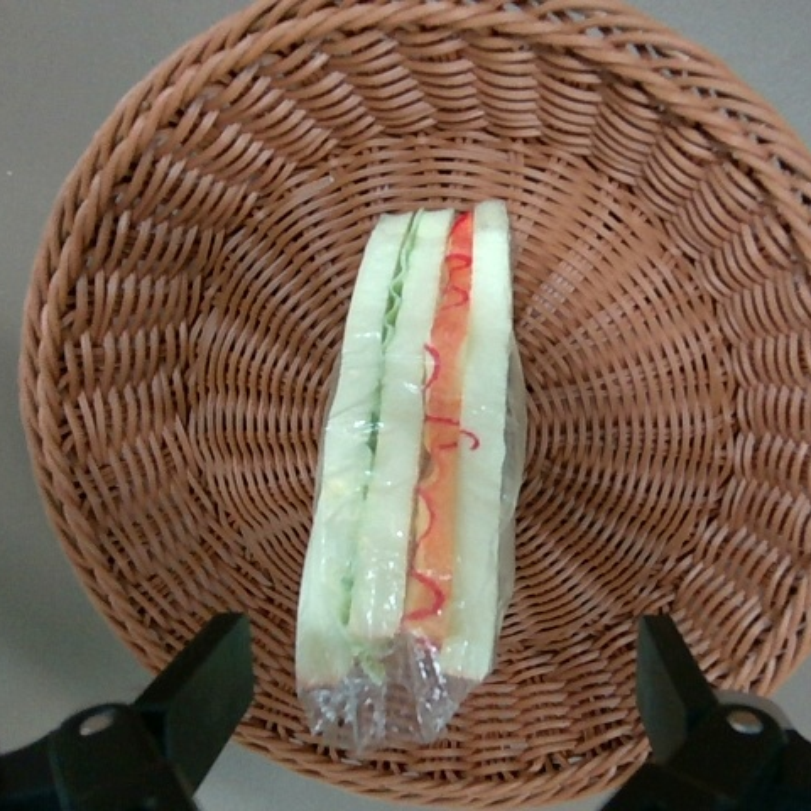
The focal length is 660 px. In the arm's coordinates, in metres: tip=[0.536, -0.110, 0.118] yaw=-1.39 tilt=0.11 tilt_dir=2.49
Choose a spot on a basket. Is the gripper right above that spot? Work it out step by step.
Basket: pixel (712, 338)
Where the gripper would land: (449, 624)
Gap right in the image ≈ 0.086 m
Gap up in the image ≈ 0.058 m
Image right, in the arm's axes = (cos(yaw), sin(yaw)) = (cos(-1.39), sin(-1.39)) = (0.180, -0.984)
Image up, in the arm's axes = (-sin(yaw), cos(yaw)) = (0.984, 0.180)
Move = gap right × image right + gap up × image up = 0.086 × (0.180, -0.984) + 0.058 × (0.984, 0.180) = (0.073, -0.074) m
New position = tip + move = (0.536, -0.110) + (0.073, -0.074) = (0.609, -0.184) m
Distance to move = √(0.073² + (-0.074)²) = 0.104 m
Lined up (within 0.02 m)? 0.104 ≥ 0.02, so no
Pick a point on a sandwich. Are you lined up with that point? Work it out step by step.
Sandwich: pixel (414, 475)
Where the gripper would land: (449, 624)
Gap right in the image ≈ -0.010 m
Gap up in the image ≈ 0.033 m
Image right, in the arm's axes = (cos(yaw), sin(yaw)) = (cos(-1.39), sin(-1.39)) = (0.180, -0.984)
Image up, in the arm's axes = (-sin(yaw), cos(yaw)) = (0.984, 0.180)
Move = gap right × image right + gap up × image up = -0.010 × (0.180, -0.984) + 0.033 × (0.984, 0.180) = (0.031, 0.016) m
New position = tip + move = (0.536, -0.110) + (0.031, 0.016) = (0.567, -0.094) m
Distance to move = √(0.031² + 0.016²) = 0.035 m
Lined up (within 0.02 m)? 0.035 ≥ 0.02, so no
